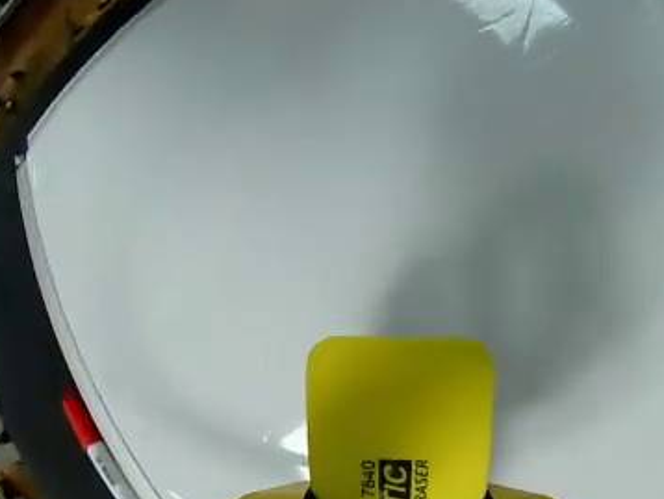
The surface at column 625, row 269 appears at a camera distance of 13.9 centimeters.
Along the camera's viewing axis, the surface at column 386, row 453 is 8.1 centimeters out.
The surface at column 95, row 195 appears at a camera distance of 21.6 centimeters.
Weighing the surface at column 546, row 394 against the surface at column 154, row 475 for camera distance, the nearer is the surface at column 546, row 394.
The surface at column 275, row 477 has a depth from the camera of 16.5 centimeters.
